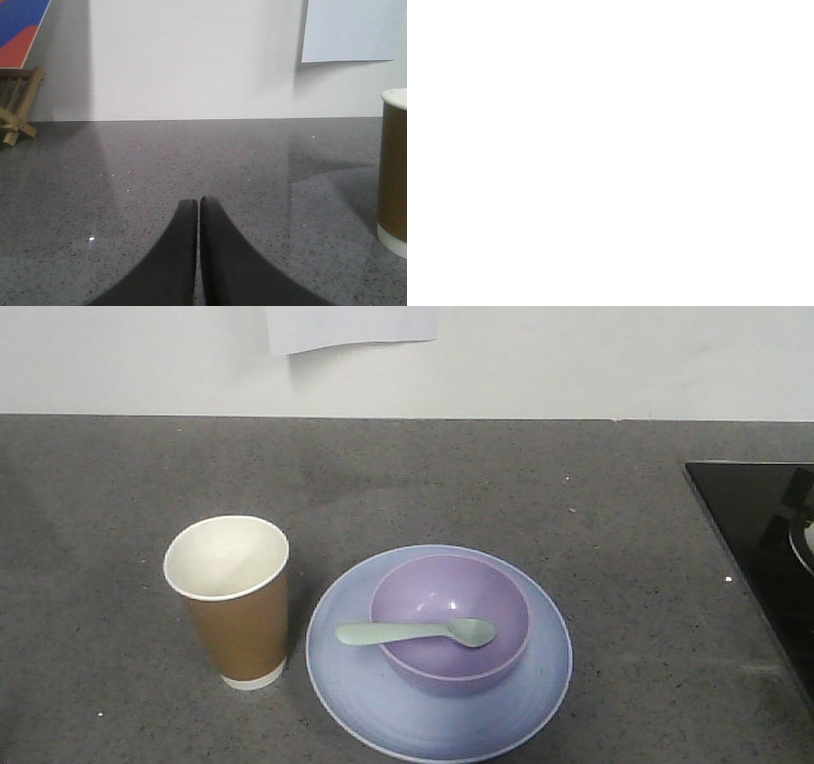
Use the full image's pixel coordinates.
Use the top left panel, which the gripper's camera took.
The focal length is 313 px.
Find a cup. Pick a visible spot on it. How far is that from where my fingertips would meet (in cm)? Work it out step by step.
Where the fingertips would meet: at (198, 218), depth: about 12.0 cm
Cup: at (392, 173), depth: about 26.0 cm
Forward = object depth - fingertip depth = 26.0 - 12.0 = 14.0 cm
Right of the fingertips: about 15.9 cm
Down from the fingertips: about -0.3 cm
Straight-line distance = sqrt(forward^2 + right^2 + down^2) = sqrt(14.0^2 + 15.9^2 + (-0.3)^2) = 21.2 cm
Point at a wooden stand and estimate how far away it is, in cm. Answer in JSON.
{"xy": [16, 105], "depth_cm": 59.7}
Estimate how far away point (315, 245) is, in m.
0.265
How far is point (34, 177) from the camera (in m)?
0.407
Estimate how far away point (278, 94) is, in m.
0.633
